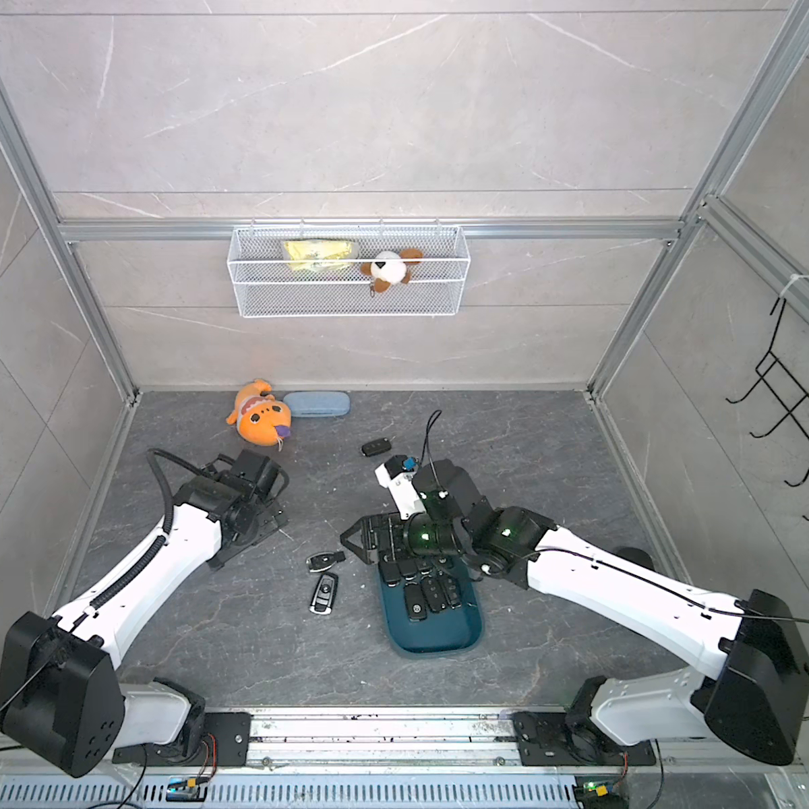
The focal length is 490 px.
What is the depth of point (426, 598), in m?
0.88
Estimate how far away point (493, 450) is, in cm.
111.5
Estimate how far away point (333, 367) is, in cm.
122.8
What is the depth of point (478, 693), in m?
0.80
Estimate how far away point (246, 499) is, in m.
0.61
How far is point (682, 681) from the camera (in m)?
0.52
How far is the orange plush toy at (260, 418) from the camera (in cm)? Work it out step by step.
Endpoints: (243, 438), (277, 397)
Physical size ≈ 11.8 cm
Apparent size = √((277 − 243)² + (438 − 397)²) = 53 px
Depth = focal length × physical size / apparent size = 490 × 11.8 / 53 = 109.1 cm
